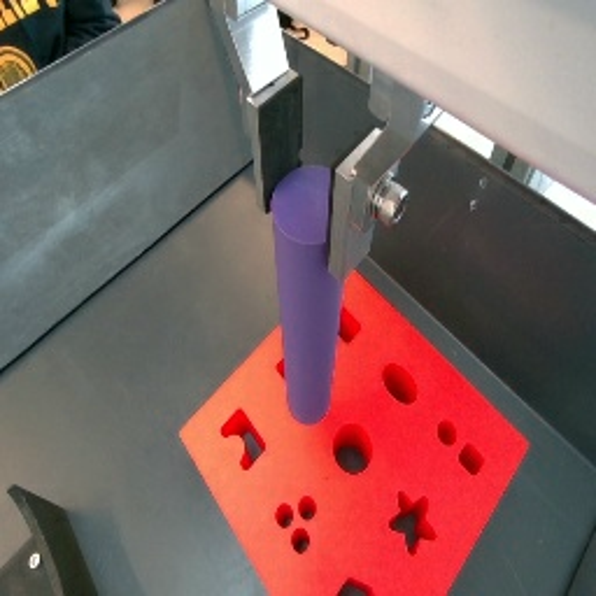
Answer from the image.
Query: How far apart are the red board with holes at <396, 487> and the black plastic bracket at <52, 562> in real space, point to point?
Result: Approximately 29 centimetres.
